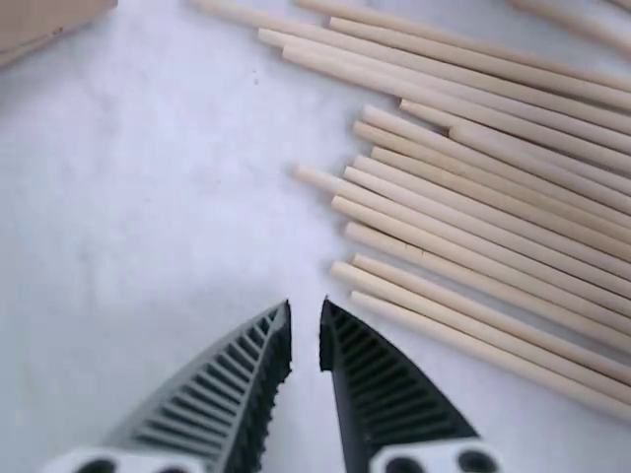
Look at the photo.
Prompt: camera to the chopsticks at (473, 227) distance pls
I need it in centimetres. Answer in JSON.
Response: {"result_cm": 17.0}

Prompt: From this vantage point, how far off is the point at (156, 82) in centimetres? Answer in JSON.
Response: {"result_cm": 17.4}

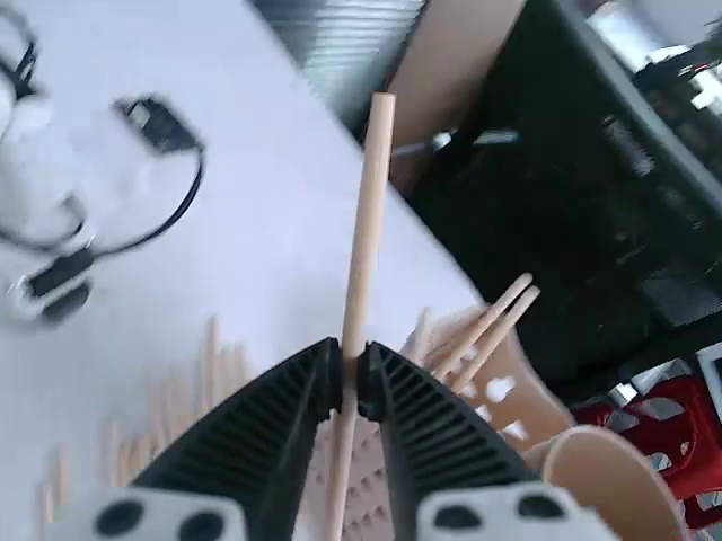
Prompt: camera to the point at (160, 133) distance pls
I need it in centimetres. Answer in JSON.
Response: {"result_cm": 42.9}

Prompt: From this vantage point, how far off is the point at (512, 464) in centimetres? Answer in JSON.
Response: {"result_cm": 9.0}

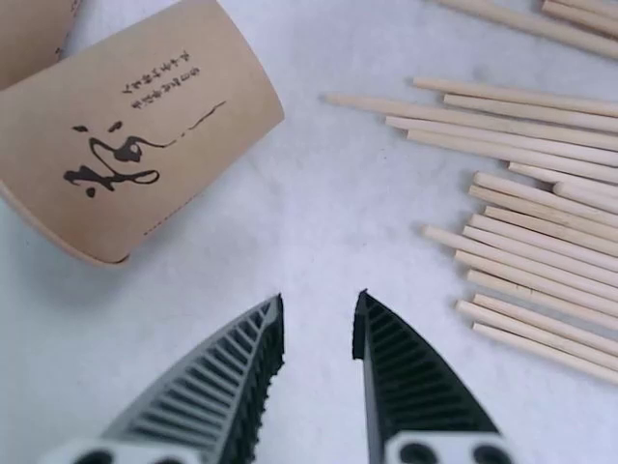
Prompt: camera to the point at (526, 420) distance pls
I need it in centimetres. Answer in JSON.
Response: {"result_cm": 17.5}

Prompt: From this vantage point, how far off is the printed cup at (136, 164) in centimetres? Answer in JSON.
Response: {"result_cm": 13.7}

